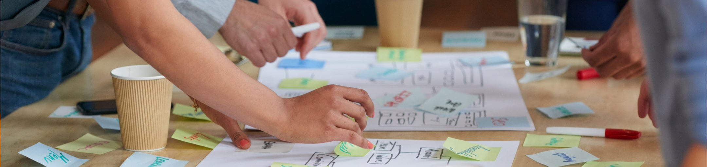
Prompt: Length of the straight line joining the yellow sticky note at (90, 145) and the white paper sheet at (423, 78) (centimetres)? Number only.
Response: 57.2

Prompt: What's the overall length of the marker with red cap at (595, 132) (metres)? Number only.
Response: 0.124

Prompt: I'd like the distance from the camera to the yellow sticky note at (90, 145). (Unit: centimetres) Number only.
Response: 102.8

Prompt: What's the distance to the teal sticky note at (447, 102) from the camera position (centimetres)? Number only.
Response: 119.7

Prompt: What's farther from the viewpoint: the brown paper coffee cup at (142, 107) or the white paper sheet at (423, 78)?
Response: white paper sheet

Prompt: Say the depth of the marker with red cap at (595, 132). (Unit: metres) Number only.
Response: 1.039

